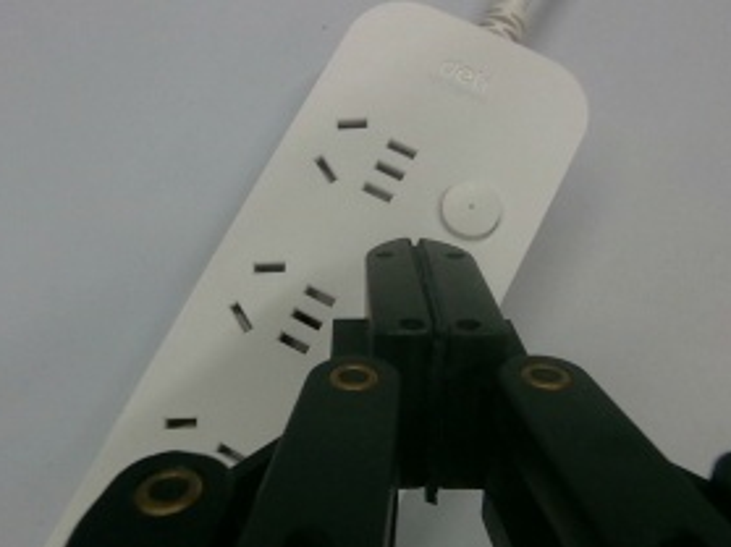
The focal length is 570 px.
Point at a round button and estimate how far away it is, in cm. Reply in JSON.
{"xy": [472, 205], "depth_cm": 13.8}
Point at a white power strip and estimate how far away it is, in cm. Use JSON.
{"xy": [425, 150], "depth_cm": 14.3}
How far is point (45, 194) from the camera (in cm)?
18.0
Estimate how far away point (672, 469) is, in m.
0.061
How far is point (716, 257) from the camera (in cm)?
16.5
